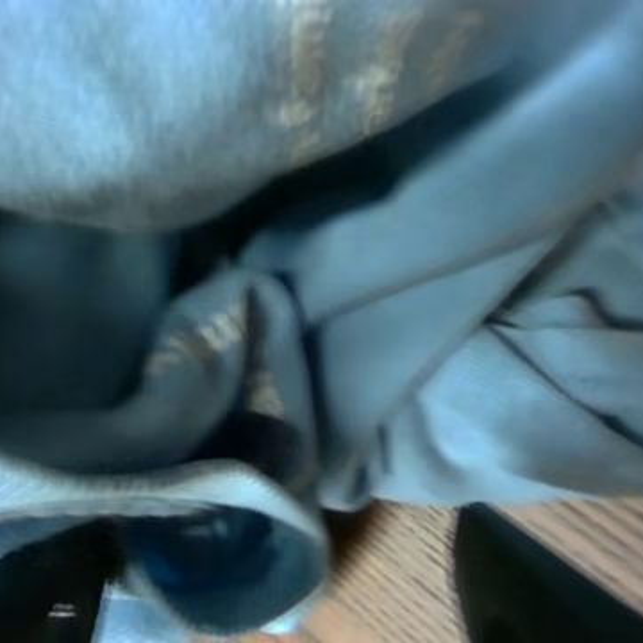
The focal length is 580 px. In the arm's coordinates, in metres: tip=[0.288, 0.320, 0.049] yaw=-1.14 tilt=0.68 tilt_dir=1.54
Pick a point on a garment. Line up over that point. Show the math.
Garment: at (547, 381)
Where the gripper would land: (277, 531)
Error right in the picture: about 0.033 m
Error up in the picture: about 0.023 m
Picture right, in the arm's axes = (cos(yaw), sin(yaw)) = (cos(-1.14), sin(-1.14)) = (0.418, -0.909)
Picture up, in the arm's axes = (-sin(yaw), cos(yaw)) = (0.909, 0.418)
Move = error right * picture right + error up * picture up = 0.033 * (0.418, -0.909) + 0.023 * (0.909, 0.418) = (0.035, -0.020) m
Target = tip + move = (0.288, 0.320) + (0.035, -0.020) = (0.323, 0.300) m
Length of the move = sqrt(0.035^2 + (-0.020)^2) = 0.040 m
Lined up before the move (within 0.02 m)? 0.040 >= 0.02, so no
